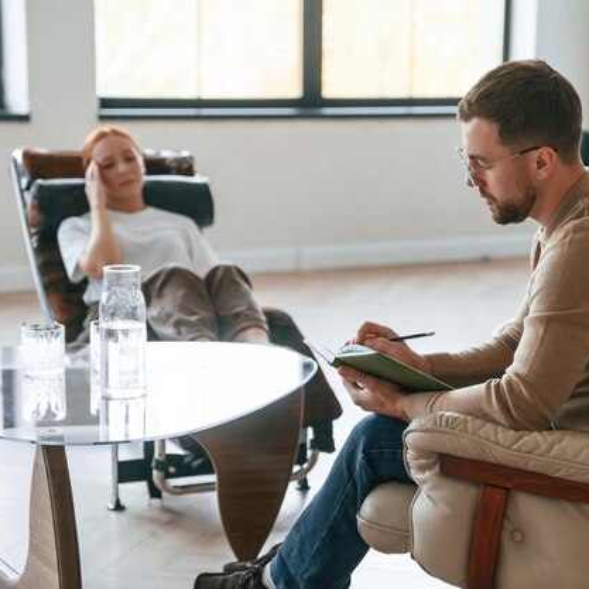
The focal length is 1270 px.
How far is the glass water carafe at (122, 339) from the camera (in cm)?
283.6
